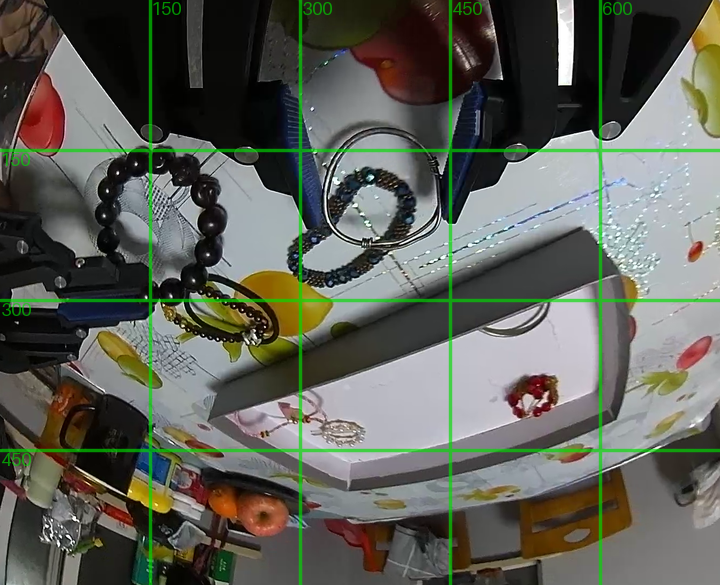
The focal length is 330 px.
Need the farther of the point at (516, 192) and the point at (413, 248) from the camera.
point at (413, 248)
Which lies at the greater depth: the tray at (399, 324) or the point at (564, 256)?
tray at (399, 324)
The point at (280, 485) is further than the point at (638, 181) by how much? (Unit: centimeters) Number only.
36.7
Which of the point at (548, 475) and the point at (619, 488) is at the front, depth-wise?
point at (548, 475)
